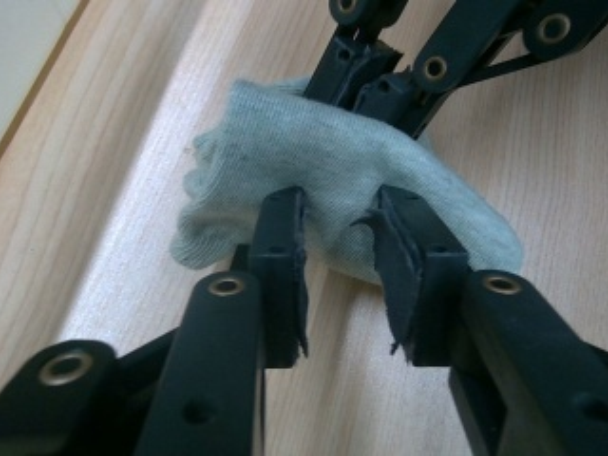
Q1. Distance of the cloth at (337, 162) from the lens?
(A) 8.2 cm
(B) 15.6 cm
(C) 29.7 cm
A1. A

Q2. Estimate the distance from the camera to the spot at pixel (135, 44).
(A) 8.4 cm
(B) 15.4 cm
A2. B

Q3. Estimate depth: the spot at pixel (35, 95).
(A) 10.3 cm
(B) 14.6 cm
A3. B

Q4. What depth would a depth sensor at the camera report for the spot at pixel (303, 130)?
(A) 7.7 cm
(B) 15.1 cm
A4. A

